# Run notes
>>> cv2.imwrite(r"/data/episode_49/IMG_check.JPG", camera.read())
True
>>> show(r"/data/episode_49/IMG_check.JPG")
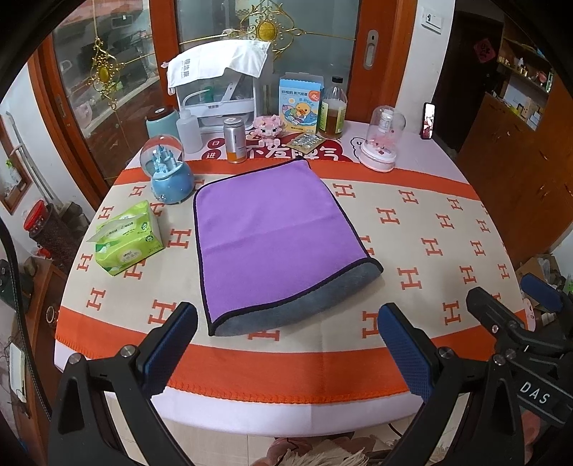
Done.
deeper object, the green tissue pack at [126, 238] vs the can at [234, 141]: the can
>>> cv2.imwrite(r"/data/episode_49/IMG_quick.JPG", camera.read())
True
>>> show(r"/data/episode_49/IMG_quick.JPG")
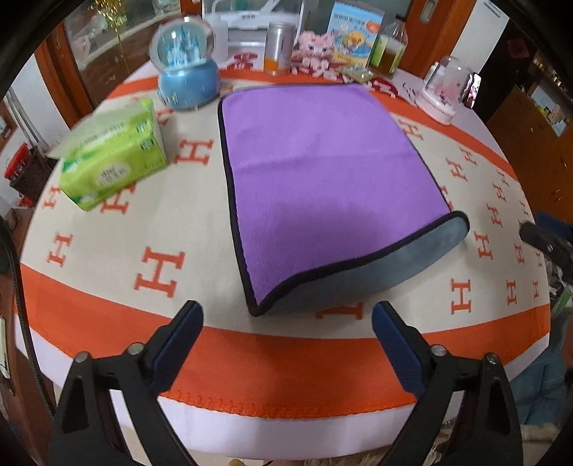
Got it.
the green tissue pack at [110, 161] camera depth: 0.17 m
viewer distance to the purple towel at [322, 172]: 0.24 m
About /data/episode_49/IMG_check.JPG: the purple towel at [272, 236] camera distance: 0.40 m
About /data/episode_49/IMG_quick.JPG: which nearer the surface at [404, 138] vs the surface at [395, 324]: the surface at [395, 324]
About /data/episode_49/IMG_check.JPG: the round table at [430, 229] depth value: 0.43 m
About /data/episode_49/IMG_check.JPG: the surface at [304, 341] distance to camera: 0.30 m
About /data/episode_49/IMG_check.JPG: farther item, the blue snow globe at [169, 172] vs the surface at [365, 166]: the surface at [365, 166]
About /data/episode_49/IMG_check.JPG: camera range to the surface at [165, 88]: 0.55 m
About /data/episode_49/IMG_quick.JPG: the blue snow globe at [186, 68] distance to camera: 0.21 m
